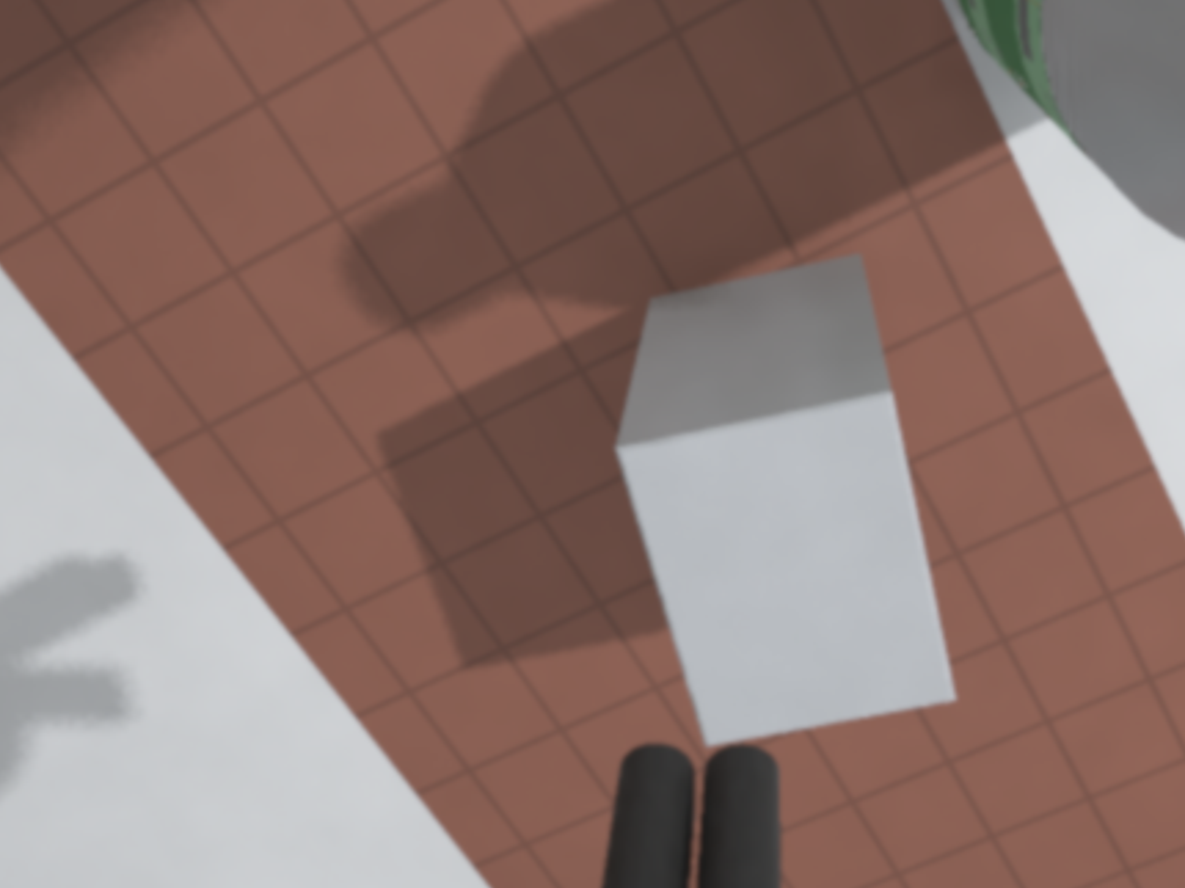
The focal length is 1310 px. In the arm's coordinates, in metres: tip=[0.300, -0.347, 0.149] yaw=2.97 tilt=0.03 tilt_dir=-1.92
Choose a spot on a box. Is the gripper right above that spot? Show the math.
Box: at (781, 506)
Where the gripper would land: (734, 266)
Gap right in the image ≈ 0.011 m
Gap up in the image ≈ -0.021 m
Image right, in the arm's axes = (cos(yaw), sin(yaw)) = (cos(2.97), sin(2.97)) = (-0.985, 0.171)
Image up, in the arm's axes = (-sin(yaw), cos(yaw)) = (-0.171, -0.985)
Move = gap right · image right + gap up · image up = 0.011 · (-0.985, 0.171) + (-0.021) · (-0.171, -0.985) = (-0.007, 0.023) m
New position = tip + move = (0.300, -0.347) + (-0.007, 0.023) = (0.293, -0.324) m
Length of the move = √((-0.007)² + 0.023²) = 0.024 m
Lined up (within 0.02 m)? 0.024 ≥ 0.02, so no
